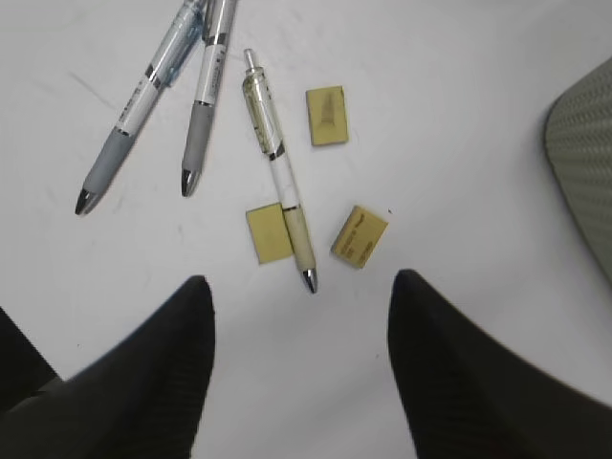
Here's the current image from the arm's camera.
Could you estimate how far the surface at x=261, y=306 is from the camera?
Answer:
11.4 inches.
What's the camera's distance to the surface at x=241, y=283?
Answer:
11.3 inches.
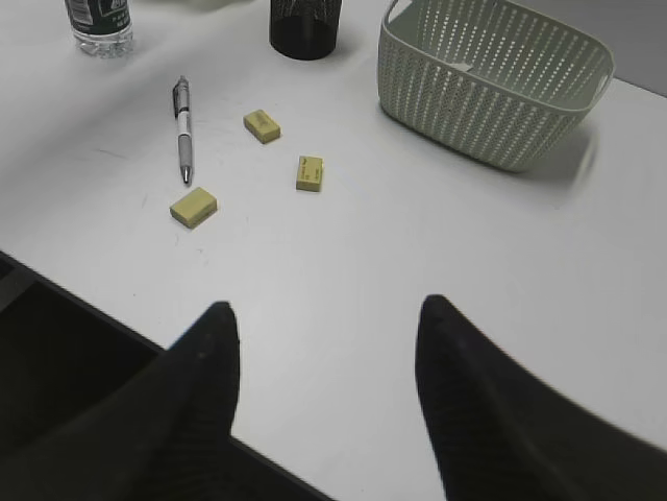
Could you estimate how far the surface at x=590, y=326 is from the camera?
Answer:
15.7 inches.
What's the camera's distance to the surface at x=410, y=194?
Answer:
18.2 inches.
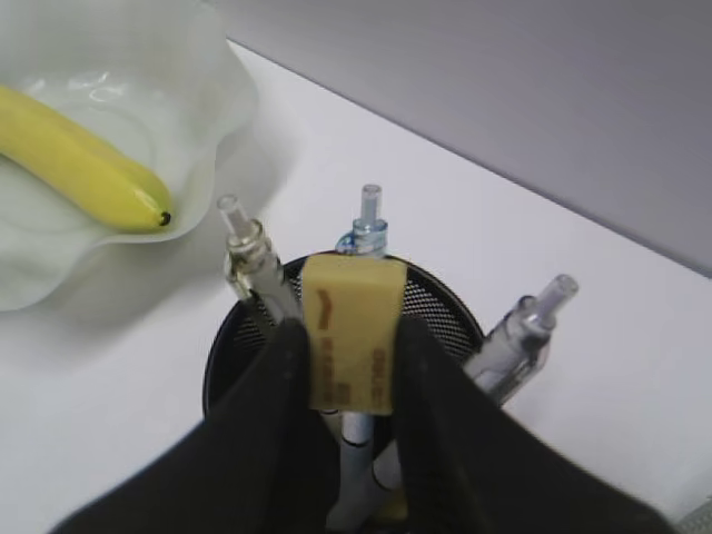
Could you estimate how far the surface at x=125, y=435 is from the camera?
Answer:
8.8 inches.
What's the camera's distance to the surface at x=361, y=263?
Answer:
4.5 inches.
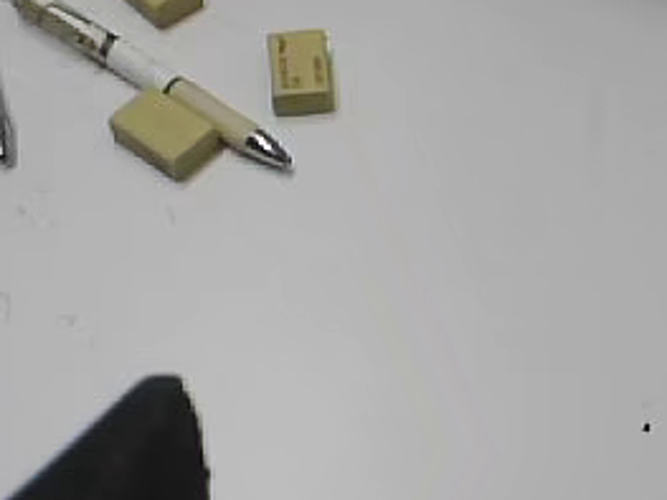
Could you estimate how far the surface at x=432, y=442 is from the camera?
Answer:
14.7 inches.
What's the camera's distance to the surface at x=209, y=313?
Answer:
16.0 inches.
